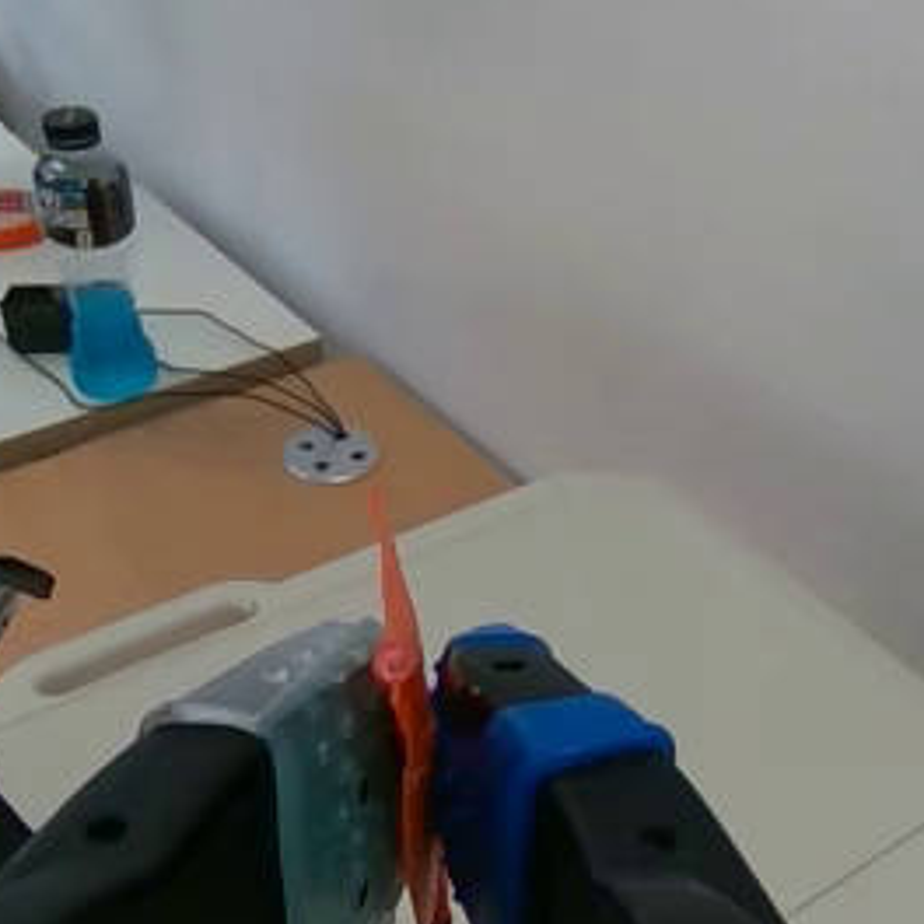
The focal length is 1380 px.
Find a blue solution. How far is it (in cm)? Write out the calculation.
Pixel: (110, 355)
Edge pixels: (113, 285), (113, 400)
Apparent span = 400 - 285 = 115 px
Physical span: about 9.0 cm
Depth = focal length * physical span / apparent span = 1380 * 9.0 / 115 = 108.0 cm
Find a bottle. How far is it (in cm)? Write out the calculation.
Pixel: (89, 215)
Edge pixels: (66, 106), (124, 401)
Apparent span = sqrt((124 - 66)^2 + (401 - 106)^2) = 301 px
Physical span: about 22.6 cm
Depth = focal length * physical span / apparent span = 1380 * 22.6 / 301 = 103.6 cm
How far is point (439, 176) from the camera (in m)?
0.994
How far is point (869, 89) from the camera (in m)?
0.673
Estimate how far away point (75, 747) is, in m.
0.554
